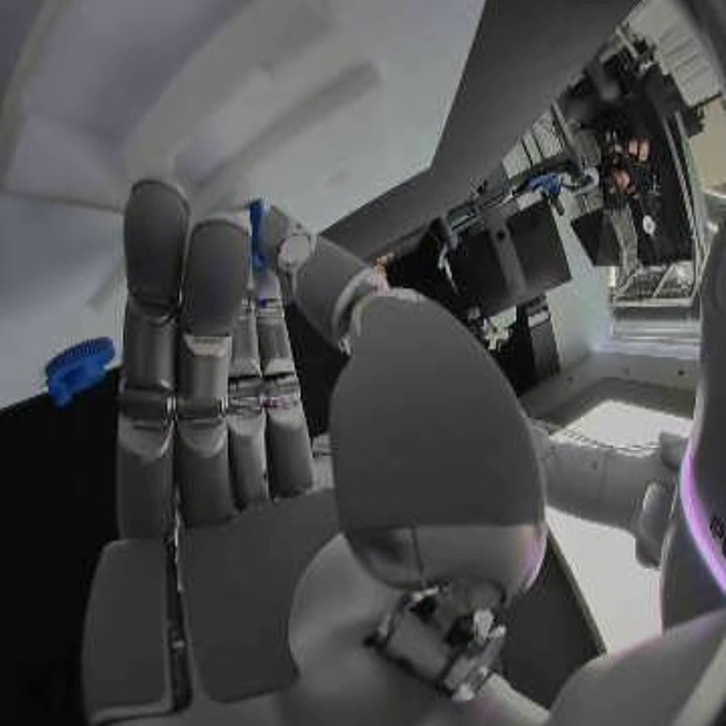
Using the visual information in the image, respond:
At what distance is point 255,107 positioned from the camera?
66mm

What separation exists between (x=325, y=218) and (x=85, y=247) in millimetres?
178

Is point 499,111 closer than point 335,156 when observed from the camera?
No

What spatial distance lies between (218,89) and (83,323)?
152 mm

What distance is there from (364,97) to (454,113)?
0.100 m

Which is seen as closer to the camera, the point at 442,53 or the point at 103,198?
the point at 103,198

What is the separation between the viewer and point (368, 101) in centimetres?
9.4

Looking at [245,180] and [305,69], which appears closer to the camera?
[305,69]

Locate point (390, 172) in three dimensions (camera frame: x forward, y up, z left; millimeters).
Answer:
(186, 115, -24)

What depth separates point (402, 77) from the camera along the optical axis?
8.9cm

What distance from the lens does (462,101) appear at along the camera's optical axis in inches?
5.46

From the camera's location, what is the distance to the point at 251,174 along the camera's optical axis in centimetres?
9.7

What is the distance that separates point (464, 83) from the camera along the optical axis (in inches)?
4.73

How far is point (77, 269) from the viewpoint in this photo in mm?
69

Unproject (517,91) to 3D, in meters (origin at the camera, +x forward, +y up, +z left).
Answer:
(0.149, 0.157, -0.125)

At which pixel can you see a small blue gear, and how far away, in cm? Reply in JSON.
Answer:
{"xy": [79, 368], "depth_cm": 13.6}

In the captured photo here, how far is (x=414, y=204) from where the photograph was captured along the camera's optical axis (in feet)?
1.158

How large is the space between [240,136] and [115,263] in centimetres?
7.9
